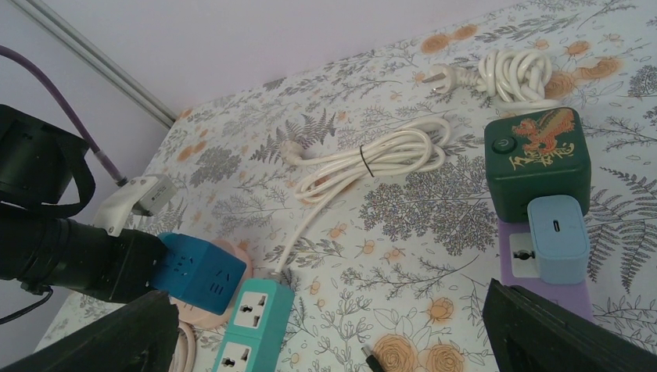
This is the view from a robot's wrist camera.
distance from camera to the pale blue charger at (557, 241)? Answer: 0.192 m from the camera.
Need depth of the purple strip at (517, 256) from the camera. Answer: Roughly 0.237 m.
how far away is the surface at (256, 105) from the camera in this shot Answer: 0.630 m.
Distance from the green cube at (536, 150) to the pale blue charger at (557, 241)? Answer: Approximately 0.057 m.
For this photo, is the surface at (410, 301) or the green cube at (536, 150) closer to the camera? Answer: The nearer one is the green cube at (536, 150).
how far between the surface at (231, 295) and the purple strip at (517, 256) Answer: Around 0.272 m.
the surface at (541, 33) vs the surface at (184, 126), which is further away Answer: I'd go with the surface at (184, 126).
